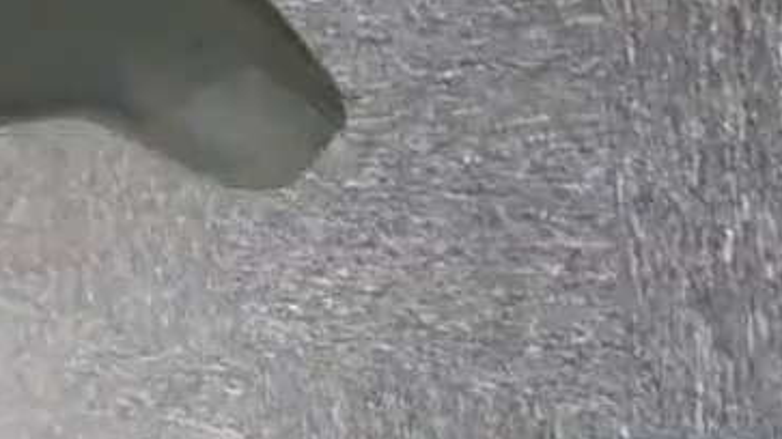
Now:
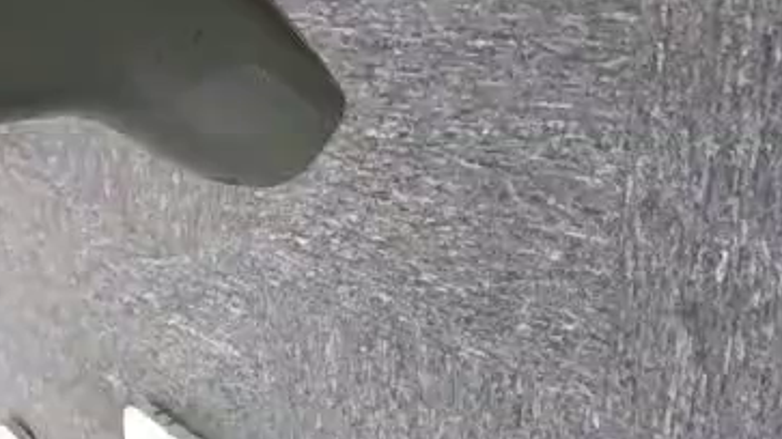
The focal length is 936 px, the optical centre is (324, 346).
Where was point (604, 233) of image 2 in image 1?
[602, 237]
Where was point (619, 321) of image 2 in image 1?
[631, 324]
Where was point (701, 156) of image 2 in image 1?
[688, 139]
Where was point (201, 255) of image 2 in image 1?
[192, 342]
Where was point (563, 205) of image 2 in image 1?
[556, 217]
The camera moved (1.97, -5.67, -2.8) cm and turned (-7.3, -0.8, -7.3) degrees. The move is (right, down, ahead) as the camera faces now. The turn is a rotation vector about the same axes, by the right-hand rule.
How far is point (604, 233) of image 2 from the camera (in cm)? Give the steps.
In image 1: (602, 237)
Lens distortion: small
With the camera's turn undone = (602, 237) rotated by (7.3, 0.8, 7.3) degrees = (642, 152)
Parallax in y = 152 − 233 = -81 px
Pixels from centre = 152 − 346 = -194 px
Depth = (focal length × move down − pixels from centre × move ahead) / parallax = (936 × (-5.67) − (-194) × (-2.8)) / (-81) = (-5307.12 − 543.2) / (-81) = -5850.32 / (-81) = 72.2 cm
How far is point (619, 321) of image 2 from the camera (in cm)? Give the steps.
In image 1: (631, 324)
Lens distortion: small
With the camera's turn undone = (631, 324) rotated by (7.3, 0.8, 7.3) degrees = (656, 244)
Parallax in y = 244 − 321 = -77 px
Pixels from centre = 244 − 346 = -102 px
Depth = (focal length × move down − pixels from centre × move ahead) / parallax = (936 × (-5.67) − (-102) × (-2.8)) / (-77) = (-5307.12 − 285.6) / (-77) = -5592.72 / (-77) = 72.6 cm
